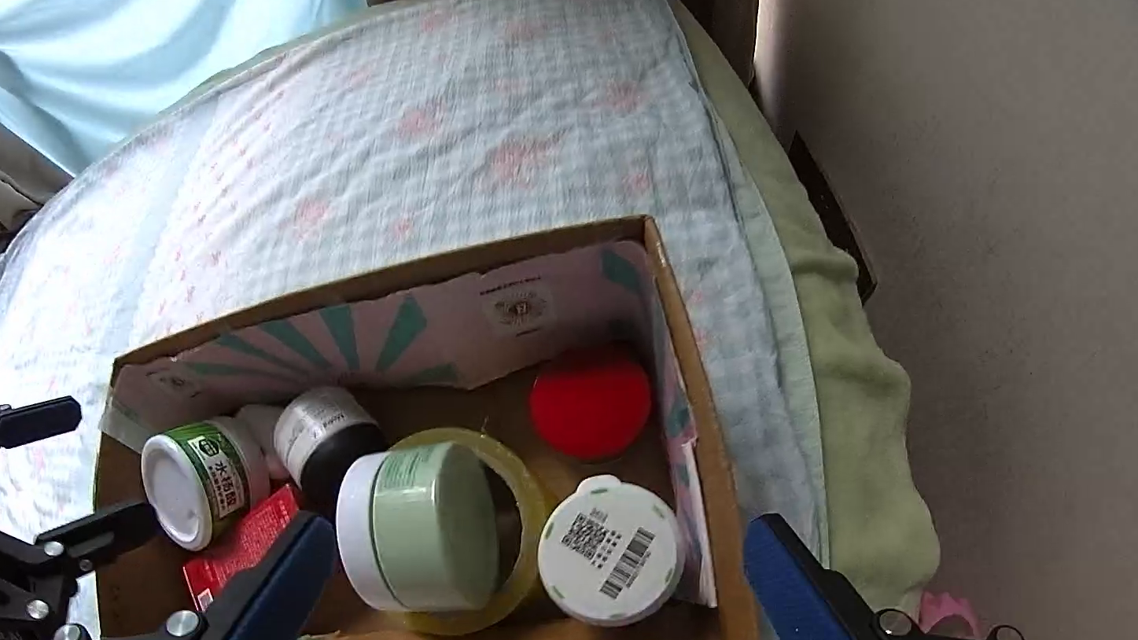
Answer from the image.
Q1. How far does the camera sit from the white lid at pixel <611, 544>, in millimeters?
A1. Maybe 127 millimeters.

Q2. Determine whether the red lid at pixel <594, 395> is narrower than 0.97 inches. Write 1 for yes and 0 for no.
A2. 0

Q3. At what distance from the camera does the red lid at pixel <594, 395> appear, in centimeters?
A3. Roughly 21 centimeters.

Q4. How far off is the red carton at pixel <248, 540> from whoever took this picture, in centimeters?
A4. About 22 centimeters.

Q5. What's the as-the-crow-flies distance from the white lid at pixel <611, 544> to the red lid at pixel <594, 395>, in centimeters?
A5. Somewhere around 9 centimeters.

